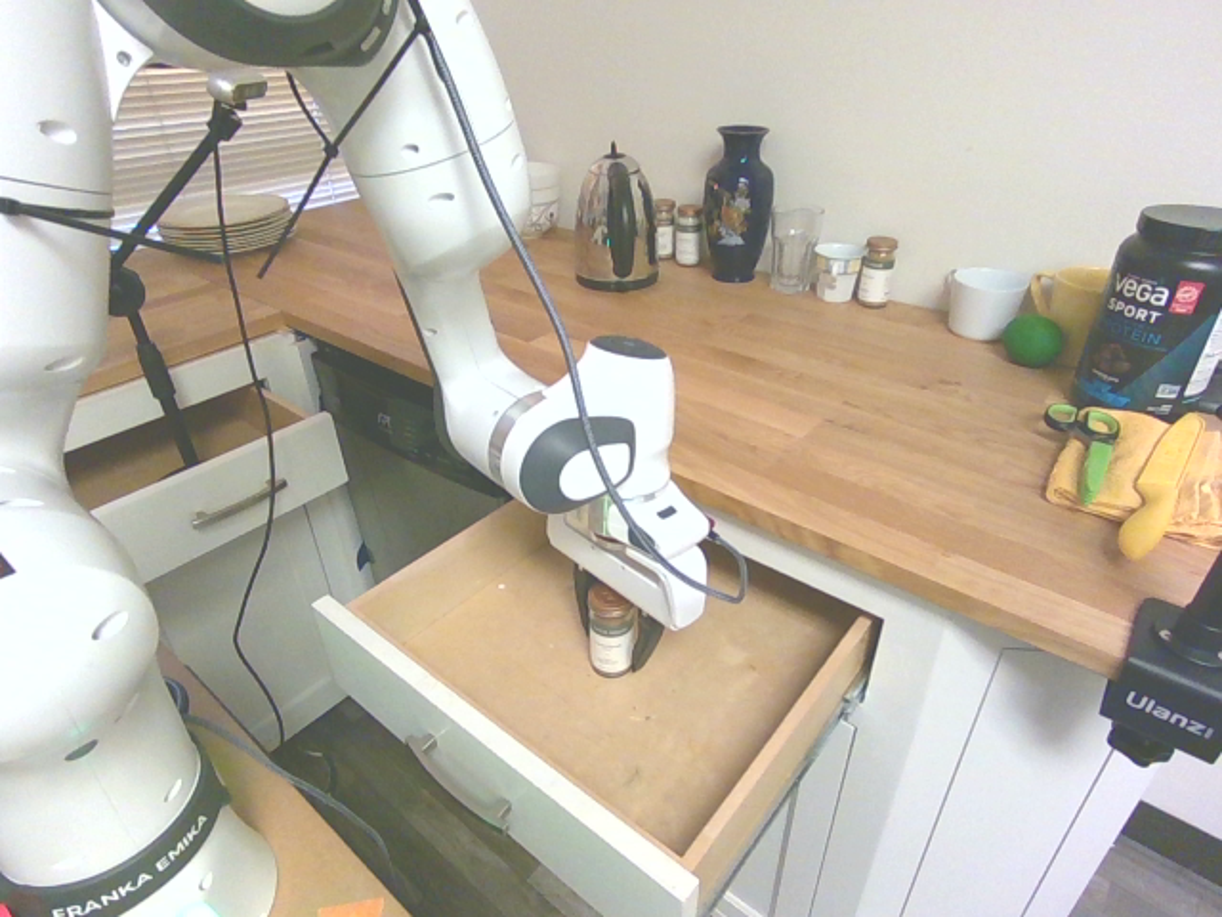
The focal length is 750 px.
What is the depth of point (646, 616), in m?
0.730
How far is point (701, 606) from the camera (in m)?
0.693
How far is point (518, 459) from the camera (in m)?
0.584
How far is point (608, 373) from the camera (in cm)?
61.1
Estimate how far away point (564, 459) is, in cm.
57.3
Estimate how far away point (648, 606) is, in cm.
71.2
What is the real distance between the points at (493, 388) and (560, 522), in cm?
20.2
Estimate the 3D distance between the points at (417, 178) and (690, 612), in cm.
43.5
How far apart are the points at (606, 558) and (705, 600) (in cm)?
10.8
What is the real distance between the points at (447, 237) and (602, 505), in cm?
30.0
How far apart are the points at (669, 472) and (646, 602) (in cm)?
12.7
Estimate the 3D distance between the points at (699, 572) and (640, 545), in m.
0.061
